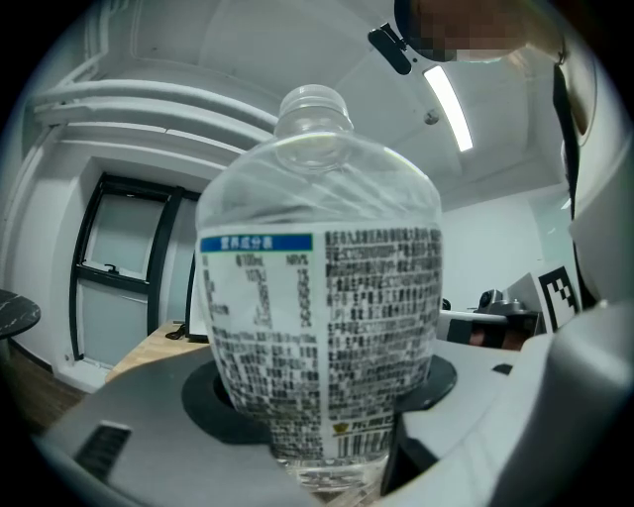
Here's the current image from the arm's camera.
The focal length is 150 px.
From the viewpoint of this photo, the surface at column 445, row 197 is 228 cm away.
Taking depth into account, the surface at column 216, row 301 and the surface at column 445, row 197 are 354 cm apart.
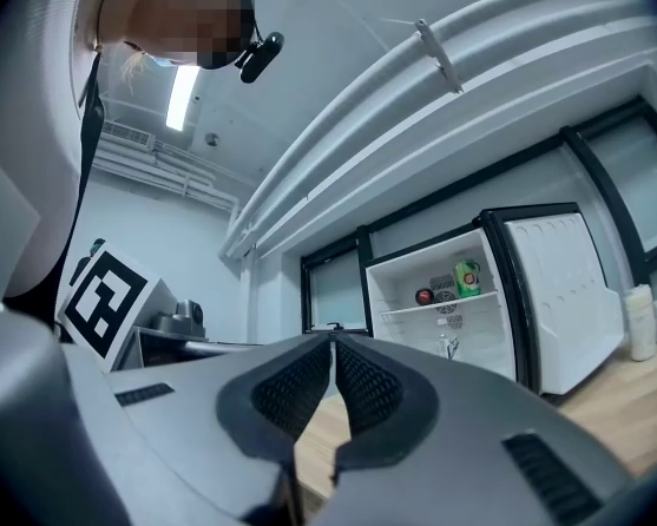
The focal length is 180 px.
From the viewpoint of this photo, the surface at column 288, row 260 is 200 cm away.
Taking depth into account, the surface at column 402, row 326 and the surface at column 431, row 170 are 87 cm apart.
